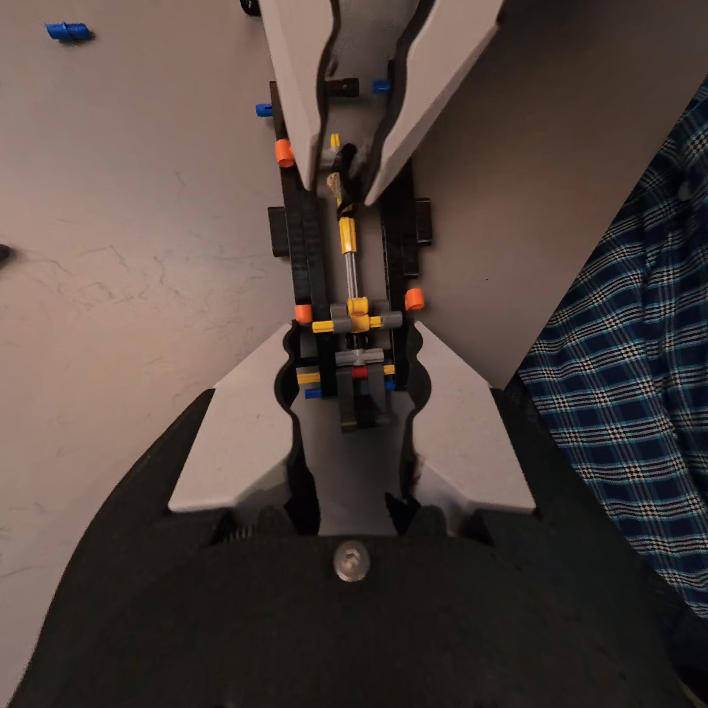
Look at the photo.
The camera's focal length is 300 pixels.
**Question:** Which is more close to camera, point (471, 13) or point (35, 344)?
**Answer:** Point (471, 13)

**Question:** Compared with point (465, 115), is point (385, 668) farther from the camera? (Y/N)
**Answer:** N

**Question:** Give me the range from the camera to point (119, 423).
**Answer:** 0.150 m

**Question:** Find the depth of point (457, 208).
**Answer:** 0.157 m

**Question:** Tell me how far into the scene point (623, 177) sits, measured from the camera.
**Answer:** 0.162 m

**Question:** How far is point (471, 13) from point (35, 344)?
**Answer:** 0.218 m

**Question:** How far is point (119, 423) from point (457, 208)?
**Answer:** 0.207 m

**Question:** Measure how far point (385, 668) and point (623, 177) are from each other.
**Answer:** 0.233 m

